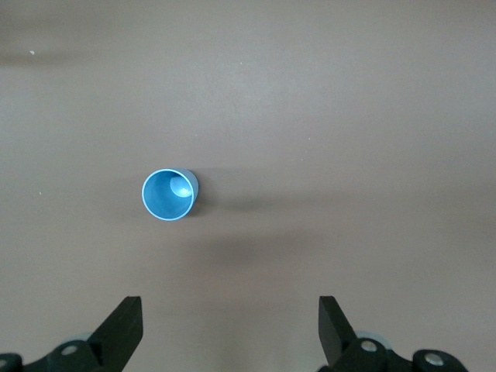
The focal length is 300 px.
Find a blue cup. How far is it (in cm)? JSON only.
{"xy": [169, 191], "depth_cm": 54.4}
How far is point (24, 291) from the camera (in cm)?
59.4
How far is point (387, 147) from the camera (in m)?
0.542
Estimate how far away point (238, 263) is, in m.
0.582
